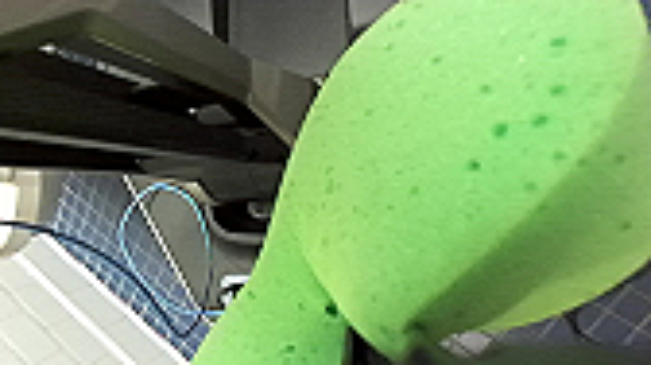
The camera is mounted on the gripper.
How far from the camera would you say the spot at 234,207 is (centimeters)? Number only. 46.8
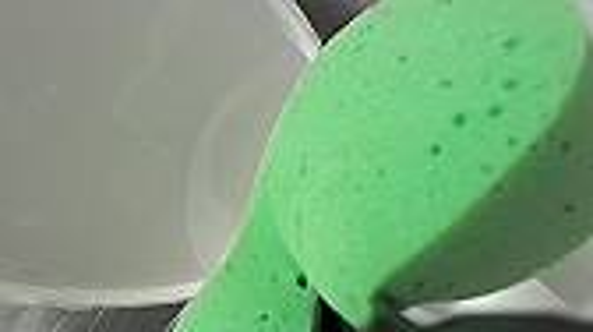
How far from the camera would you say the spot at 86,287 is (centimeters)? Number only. 28.6
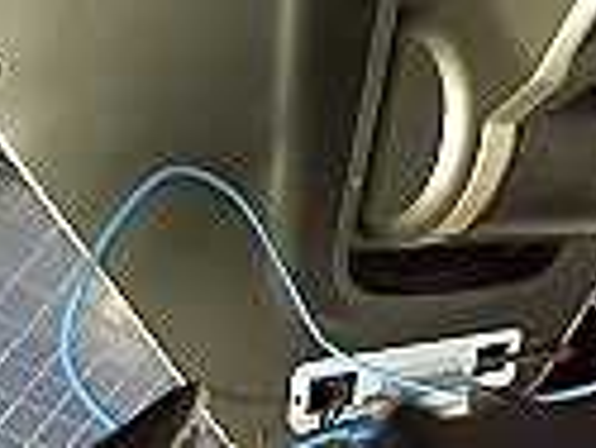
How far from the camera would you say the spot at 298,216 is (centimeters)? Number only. 26.5
